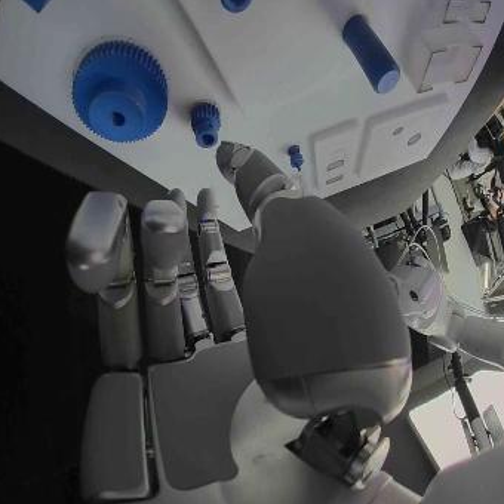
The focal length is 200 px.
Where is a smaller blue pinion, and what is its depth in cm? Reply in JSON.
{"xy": [206, 122], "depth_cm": 12.6}
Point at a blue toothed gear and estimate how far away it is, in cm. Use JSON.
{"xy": [119, 89], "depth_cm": 8.4}
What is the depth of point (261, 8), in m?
0.07
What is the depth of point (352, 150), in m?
0.20
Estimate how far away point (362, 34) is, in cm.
7.5
